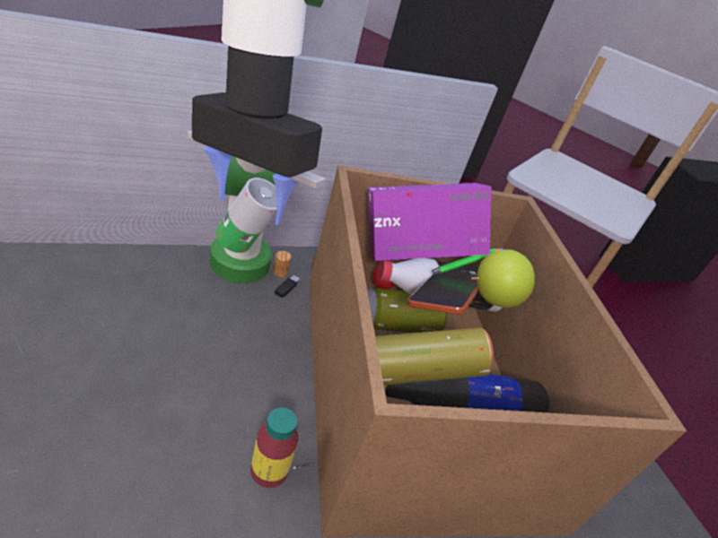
> Estimate the real-world distance between the box @ (429, 221) and the USB stick @ (286, 286).
28.0 centimetres
> Which is further into the scene, the battery @ (248, 215) or the USB stick @ (286, 286)?
The USB stick
> What's the range from the camera to the box @ (429, 221)?
63.9 centimetres
> For this image, determine the depth of the bottle @ (275, 448).
52.7 centimetres
> i need the depth for the spot at pixel (365, 248)
79.8 centimetres
> Let me know the depth of the spot at pixel (332, 94).
99.3 centimetres
